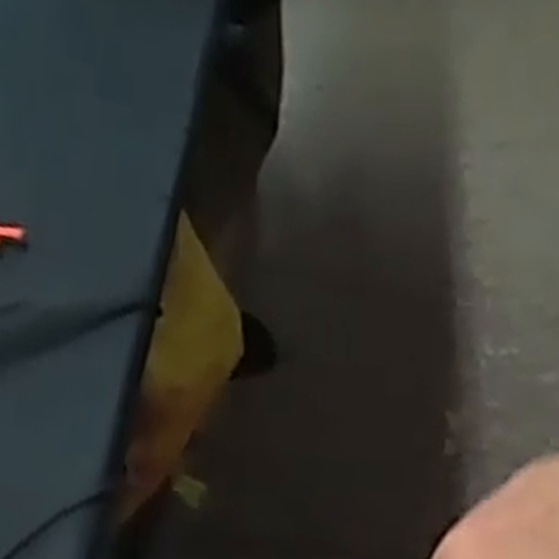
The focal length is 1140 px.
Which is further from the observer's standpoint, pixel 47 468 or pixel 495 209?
pixel 495 209

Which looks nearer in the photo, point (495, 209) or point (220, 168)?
point (220, 168)

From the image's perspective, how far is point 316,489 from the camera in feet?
4.079

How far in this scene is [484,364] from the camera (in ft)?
4.734

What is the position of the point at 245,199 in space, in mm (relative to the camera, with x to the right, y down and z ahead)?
(-36, -86, 1220)

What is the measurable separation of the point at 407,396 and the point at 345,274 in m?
0.170

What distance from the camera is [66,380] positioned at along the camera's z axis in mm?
406

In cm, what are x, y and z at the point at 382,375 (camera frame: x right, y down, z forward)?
(11.9, 11.1, 136.6)

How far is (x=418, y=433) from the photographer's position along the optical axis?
1347 millimetres

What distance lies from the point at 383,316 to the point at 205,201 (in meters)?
0.330

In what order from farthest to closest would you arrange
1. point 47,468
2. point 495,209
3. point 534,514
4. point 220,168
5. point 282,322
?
point 495,209 → point 282,322 → point 220,168 → point 47,468 → point 534,514

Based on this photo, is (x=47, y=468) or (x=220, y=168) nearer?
(x=47, y=468)

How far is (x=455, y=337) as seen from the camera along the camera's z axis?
1.452 meters

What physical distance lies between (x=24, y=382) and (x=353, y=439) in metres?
0.924

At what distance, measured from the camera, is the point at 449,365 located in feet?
4.672

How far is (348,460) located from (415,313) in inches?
9.54

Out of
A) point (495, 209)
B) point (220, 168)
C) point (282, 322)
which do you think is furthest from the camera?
point (495, 209)

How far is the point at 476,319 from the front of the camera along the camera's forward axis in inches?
58.63

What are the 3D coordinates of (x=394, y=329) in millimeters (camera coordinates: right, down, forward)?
(139, 59, 1410)

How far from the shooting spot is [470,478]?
1338 millimetres

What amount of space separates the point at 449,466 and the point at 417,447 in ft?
0.140

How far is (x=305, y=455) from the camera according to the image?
1.254 m

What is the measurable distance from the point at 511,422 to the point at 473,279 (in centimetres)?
23.3
